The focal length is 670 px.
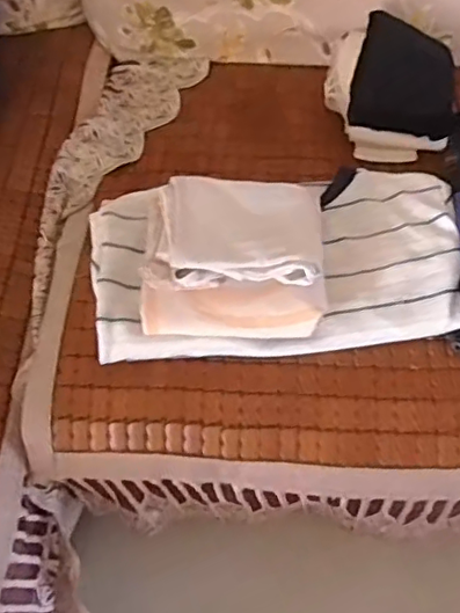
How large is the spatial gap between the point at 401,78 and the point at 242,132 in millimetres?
198

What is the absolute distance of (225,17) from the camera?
0.824 m

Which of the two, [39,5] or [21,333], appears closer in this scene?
[21,333]

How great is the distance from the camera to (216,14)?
2.697 ft

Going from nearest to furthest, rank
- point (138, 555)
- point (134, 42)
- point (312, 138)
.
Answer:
point (312, 138) < point (134, 42) < point (138, 555)

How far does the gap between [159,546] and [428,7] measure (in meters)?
0.921

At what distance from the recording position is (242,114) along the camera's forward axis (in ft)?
2.631

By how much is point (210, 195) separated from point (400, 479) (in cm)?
31.3

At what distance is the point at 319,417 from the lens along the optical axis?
61.5cm

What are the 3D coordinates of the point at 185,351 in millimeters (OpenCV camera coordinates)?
(-40, 40, 622)

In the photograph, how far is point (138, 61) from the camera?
867 mm

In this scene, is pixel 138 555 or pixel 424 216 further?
pixel 138 555

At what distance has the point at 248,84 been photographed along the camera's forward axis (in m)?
0.832

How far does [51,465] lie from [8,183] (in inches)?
12.52

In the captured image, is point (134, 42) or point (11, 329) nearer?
point (11, 329)

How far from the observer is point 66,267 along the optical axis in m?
0.730

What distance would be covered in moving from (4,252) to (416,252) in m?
0.431

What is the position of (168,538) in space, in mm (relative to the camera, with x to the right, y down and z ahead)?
(-101, 385, 1172)

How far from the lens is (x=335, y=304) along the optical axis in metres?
0.639

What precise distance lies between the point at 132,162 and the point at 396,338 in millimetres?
370

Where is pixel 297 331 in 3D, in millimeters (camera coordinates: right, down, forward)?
(61, 22, 608)

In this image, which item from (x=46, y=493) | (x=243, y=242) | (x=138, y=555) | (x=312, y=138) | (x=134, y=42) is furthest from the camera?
(x=138, y=555)

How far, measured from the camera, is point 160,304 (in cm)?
61.4
